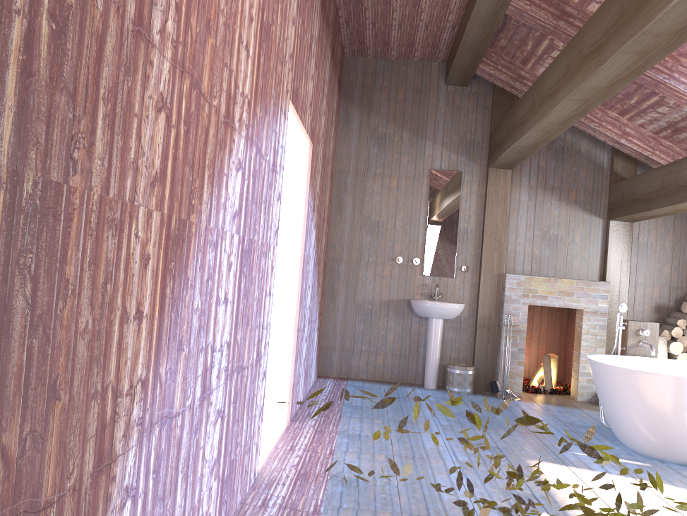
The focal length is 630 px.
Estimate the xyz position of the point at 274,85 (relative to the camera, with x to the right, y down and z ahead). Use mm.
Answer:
(-344, -855, 3116)

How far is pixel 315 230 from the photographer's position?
18.4ft

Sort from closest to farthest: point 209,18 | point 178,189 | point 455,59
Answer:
point 178,189 → point 209,18 → point 455,59

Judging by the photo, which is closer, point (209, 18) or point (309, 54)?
point (209, 18)

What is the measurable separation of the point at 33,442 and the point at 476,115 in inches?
258

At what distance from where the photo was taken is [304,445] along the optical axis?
4.20 m

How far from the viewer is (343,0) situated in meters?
5.68

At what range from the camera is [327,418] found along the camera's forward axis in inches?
198

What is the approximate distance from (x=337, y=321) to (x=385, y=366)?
73cm

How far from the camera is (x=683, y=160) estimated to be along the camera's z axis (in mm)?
5296

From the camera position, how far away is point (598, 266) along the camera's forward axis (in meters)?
6.95

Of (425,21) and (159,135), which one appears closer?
(159,135)

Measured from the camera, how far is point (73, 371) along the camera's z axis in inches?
49.1

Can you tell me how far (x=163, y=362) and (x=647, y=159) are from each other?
5960mm

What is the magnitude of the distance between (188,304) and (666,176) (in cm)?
503

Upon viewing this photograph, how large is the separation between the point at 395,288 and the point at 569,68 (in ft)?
11.2

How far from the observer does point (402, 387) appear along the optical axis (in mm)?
6677

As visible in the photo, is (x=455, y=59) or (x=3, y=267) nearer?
(x=3, y=267)

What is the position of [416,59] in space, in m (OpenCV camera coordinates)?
(0.83, -2.24, 7.03)

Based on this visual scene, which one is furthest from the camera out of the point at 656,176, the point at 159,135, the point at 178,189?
the point at 656,176

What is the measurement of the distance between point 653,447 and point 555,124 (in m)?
2.50

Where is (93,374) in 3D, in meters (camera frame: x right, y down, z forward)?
(-0.53, 0.25, 1.34)

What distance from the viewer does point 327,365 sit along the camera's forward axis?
704cm
